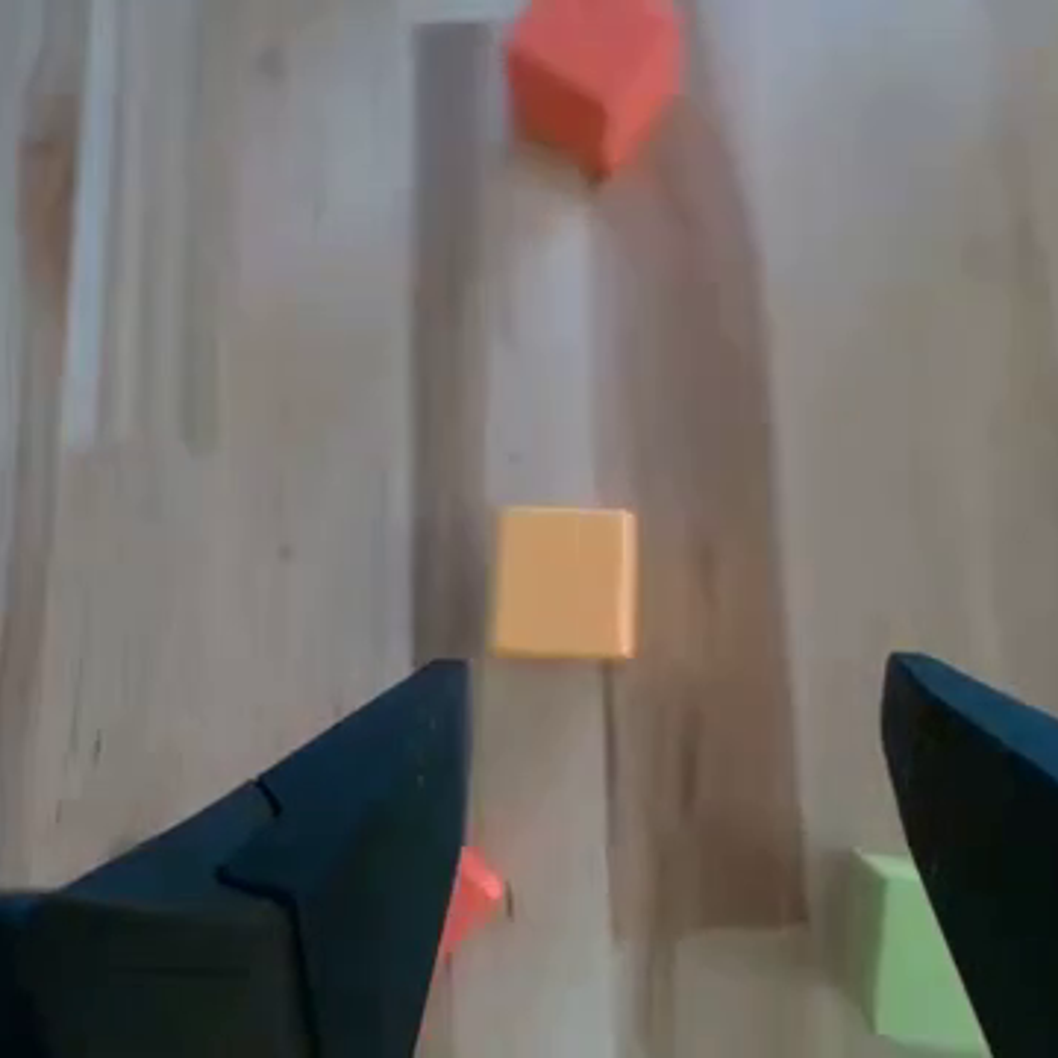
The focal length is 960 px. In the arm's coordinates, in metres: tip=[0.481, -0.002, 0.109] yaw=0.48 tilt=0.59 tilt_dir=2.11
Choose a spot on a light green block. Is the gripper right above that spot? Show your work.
Light green block: at (909, 988)
Going straight down, the gripper lands at: (664, 729)
Error right in the image ≈ 0.045 m
Error up in the image ≈ -0.049 m
Image right, in the arm's axes = (cos(yaw), sin(yaw)) = (cos(0.48), sin(0.48)) = (0.887, 0.462)
Image up, in the arm's axes = (-sin(yaw), cos(yaw)) = (-0.462, 0.887)
Move = error right × image right + error up × image up = 0.045 × (0.887, 0.462) + (-0.049) × (-0.462, 0.887) = (0.063, -0.023) m
New position = tip + move = (0.481, -0.002) + (0.063, -0.023) = (0.544, -0.025) m
Length of the move = √(0.063² + (-0.023)²) = 0.067 m
Lined up (within 0.02 m)? 0.067 ≥ 0.02, so no
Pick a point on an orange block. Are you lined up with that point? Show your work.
Orange block: at (595, 48)
Going straight down, the gripper lands at: (664, 729)
Error right in the image ≈ -0.015 m
Error up in the image ≈ 0.152 m
Image right, in the arm's axes = (cos(yaw), sin(yaw)) = (cos(0.48), sin(0.48)) = (0.887, 0.462)
Image up, in the arm's axes = (-sin(yaw), cos(yaw)) = (-0.462, 0.887)
Move = error right × image right + error up × image up = -0.015 × (0.887, 0.462) + 0.152 × (-0.462, 0.887) = (-0.084, 0.128) m
New position = tip + move = (0.481, -0.002) + (-0.084, 0.128) = (0.397, 0.126) m
Length of the move = √((-0.084)² + 0.128²) = 0.153 m
Lined up (within 0.02 m)? 0.153 ≥ 0.02, so no
